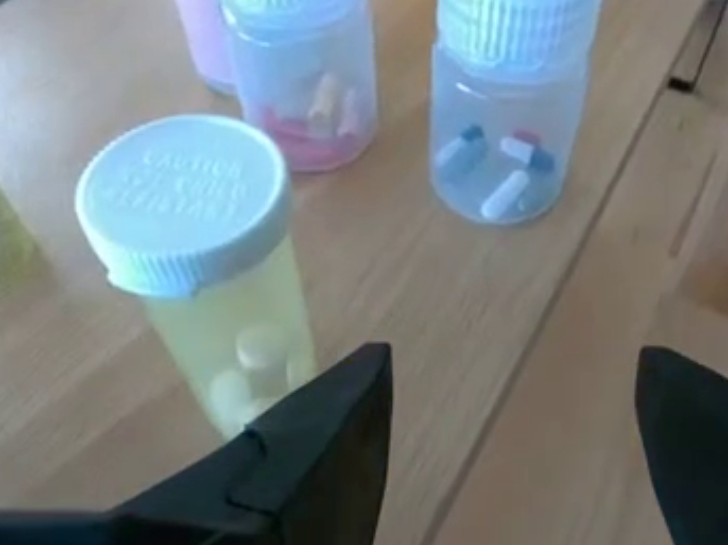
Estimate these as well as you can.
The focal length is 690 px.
Looking through the camera, the yellow-green bottle at (200, 270) is about 90 mm away.
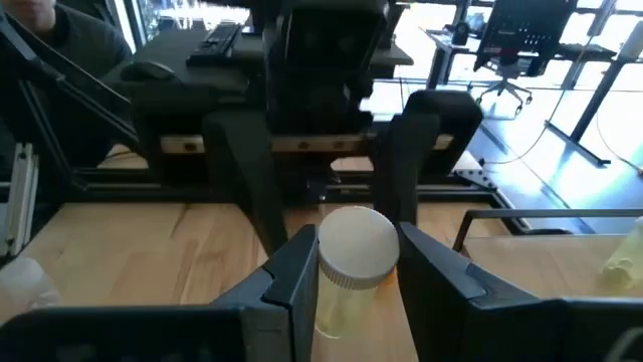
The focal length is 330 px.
Looking through the camera, the yellow bottle at (351, 263) is about 94 mm away.
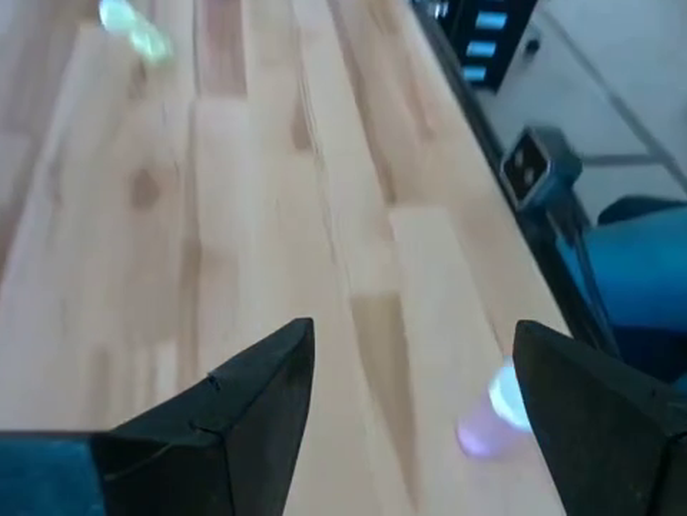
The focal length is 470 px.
Looking through the camera, pixel (69, 294) is about 256 mm away.
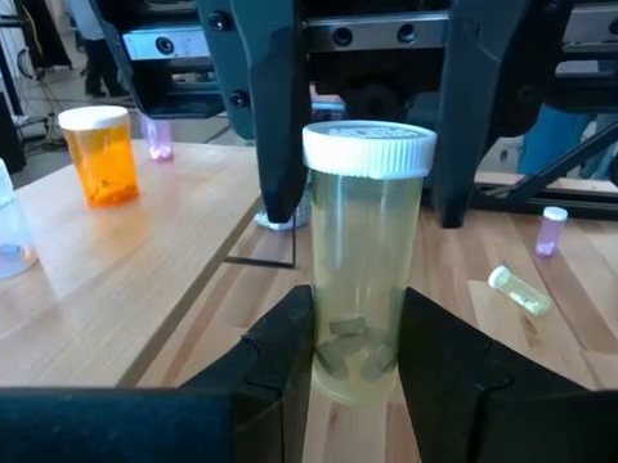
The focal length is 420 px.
Looking through the camera, pixel (353, 176) is about 79 mm away.
